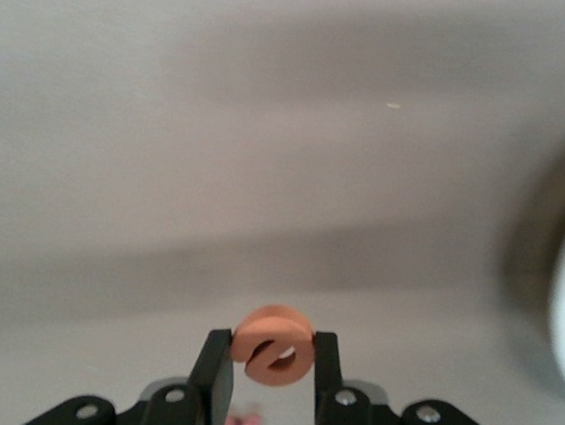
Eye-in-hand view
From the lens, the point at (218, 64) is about 18.7 cm away.
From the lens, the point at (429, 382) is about 25.7 cm away.
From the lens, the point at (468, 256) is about 22.4 cm away.
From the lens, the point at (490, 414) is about 26.7 cm away.
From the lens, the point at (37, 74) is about 18.8 cm away.
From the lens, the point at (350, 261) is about 22.5 cm away.
